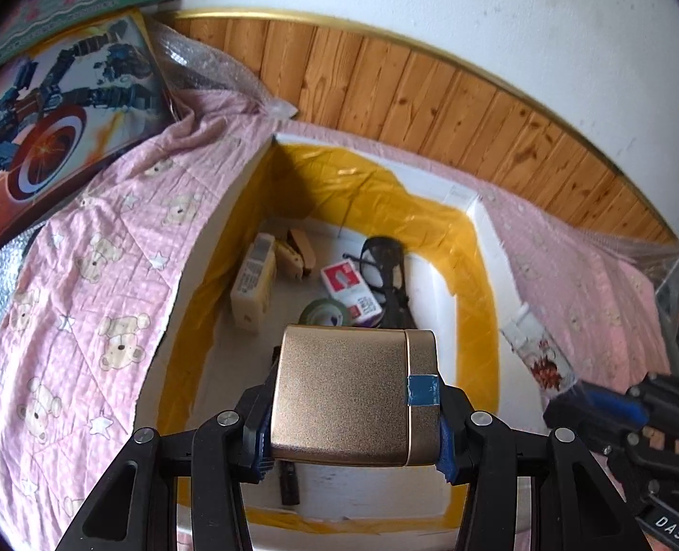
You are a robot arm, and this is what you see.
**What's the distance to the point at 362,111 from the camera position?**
20.7 inches

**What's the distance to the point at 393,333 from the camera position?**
3.7 inches

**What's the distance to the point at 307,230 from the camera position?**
13.5 inches

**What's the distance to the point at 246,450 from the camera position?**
2.6 inches

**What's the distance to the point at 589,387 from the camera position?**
3.8 inches

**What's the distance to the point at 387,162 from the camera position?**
10.7 inches

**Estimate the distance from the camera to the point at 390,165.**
10.7 inches

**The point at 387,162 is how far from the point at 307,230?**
4.9 inches

